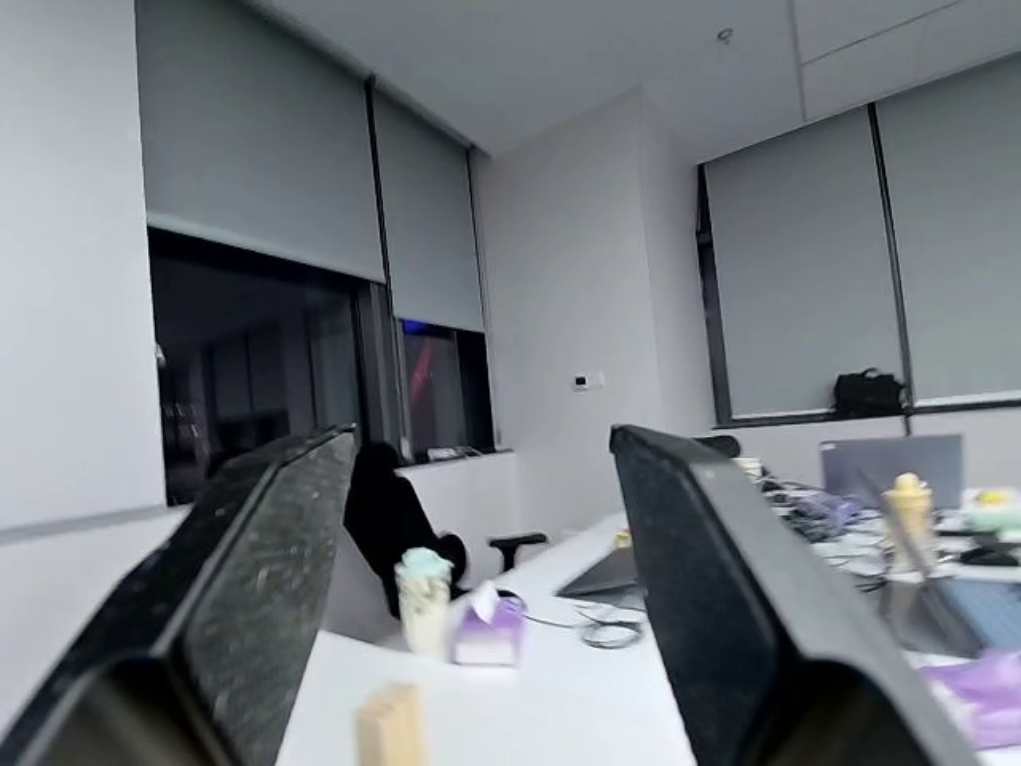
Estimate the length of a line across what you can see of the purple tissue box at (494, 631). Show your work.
True size: about 9.7 cm
Edges: (456, 629), (521, 633)
Size in the image = sqrt((521 - 456)^2 + (633 - 629)^2) = 65 px
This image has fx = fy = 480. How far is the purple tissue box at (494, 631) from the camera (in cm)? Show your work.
Distance from the camera = focal length * true size / size in the image = 480 * 9.7 / 65 = 71.6 cm
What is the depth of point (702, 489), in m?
0.067
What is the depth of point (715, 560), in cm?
6.1
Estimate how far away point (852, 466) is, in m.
1.295
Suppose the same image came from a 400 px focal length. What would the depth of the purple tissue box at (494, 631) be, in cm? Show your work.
Distance from the camera = focal length * true size / size in the image = 400 * 9.7 / 65 = 59.7 cm
